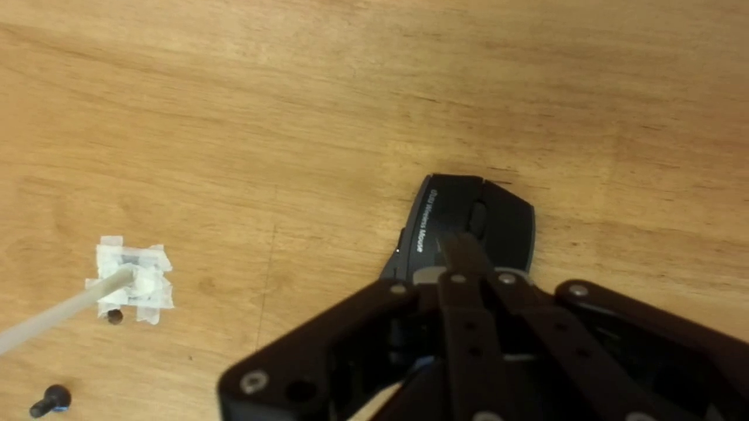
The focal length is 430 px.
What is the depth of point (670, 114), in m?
0.20
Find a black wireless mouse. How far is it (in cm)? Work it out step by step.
Pixel: (461, 203)
Endpoints: (405, 226), (534, 235)
Size in pixels = √((534 − 405)² + (235 − 226)²) = 129 px
Real size ≈ 5.8 cm
Distance from the camera = focal length × real size / size in pixels = 430 × 5.8 / 129 = 19.3 cm
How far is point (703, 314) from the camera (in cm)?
21.0
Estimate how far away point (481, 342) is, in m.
0.09
